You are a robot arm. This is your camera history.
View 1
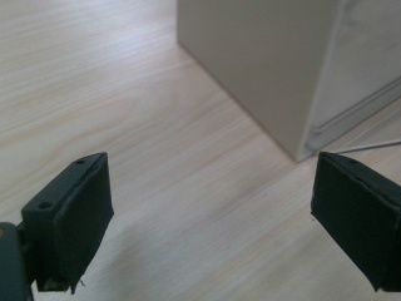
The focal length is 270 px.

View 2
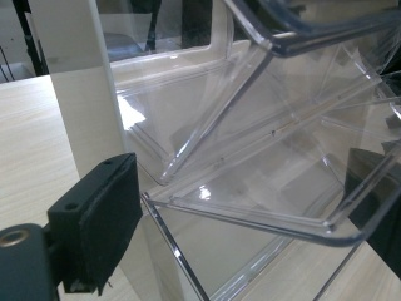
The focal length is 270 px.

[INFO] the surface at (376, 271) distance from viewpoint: 23.1 cm
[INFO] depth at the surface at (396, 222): 7.0 cm
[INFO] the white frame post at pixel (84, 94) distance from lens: 12.4 cm
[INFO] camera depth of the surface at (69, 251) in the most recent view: 6.6 cm
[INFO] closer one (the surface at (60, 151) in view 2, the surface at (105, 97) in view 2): The surface at (105, 97) in view 2
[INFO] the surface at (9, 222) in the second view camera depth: 24.4 cm
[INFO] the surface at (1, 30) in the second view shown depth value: 127.0 cm
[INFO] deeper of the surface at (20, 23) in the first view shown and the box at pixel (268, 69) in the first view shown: The surface at (20, 23) in the first view shown
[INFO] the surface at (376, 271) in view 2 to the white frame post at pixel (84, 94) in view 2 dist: 26.9 cm
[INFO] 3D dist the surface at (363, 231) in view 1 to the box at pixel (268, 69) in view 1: 8.7 cm
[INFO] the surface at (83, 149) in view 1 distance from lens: 14.5 cm
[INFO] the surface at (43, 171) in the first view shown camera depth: 13.6 cm
